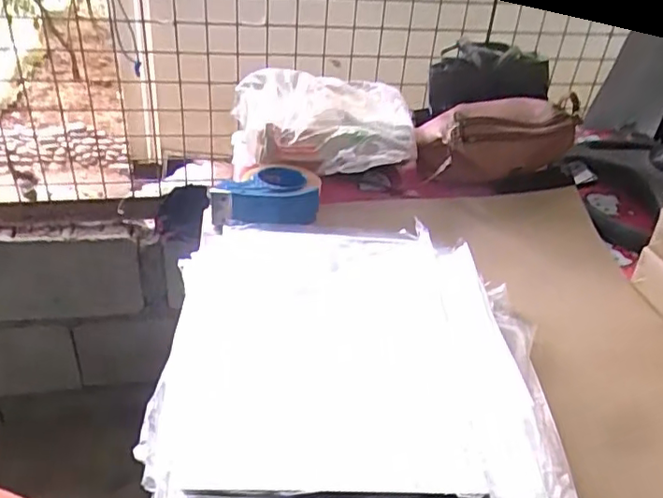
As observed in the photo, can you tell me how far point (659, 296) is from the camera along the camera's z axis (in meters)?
0.776

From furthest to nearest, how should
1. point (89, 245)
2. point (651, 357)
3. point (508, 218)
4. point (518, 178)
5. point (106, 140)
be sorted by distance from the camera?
point (106, 140)
point (89, 245)
point (518, 178)
point (508, 218)
point (651, 357)

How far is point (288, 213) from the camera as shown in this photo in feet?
3.000

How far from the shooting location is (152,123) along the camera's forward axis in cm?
114.9

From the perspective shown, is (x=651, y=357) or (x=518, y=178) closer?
(x=651, y=357)

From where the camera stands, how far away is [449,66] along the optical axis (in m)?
1.129

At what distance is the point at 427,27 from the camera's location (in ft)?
3.688

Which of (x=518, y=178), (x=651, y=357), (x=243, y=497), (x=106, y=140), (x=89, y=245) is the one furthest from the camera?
(x=106, y=140)

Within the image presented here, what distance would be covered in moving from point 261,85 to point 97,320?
2.090ft

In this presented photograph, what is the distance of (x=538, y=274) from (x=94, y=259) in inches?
33.75

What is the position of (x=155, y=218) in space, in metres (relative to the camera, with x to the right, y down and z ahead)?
(-0.363, -0.063, 1.212)

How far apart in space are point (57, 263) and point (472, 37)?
3.057ft

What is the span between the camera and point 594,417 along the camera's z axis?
25.49 inches

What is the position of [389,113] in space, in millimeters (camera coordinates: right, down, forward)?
(106, -246, 1067)

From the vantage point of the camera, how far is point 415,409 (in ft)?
2.122

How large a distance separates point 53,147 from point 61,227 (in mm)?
1499

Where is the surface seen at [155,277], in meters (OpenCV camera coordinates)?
(-0.374, 0.061, 1.247)

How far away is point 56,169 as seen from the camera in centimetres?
245.4

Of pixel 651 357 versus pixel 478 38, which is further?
pixel 478 38

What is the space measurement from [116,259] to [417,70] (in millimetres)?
726

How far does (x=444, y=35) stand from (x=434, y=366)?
73.0 cm

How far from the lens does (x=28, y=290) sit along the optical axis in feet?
3.877

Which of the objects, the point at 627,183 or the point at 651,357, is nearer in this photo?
the point at 651,357
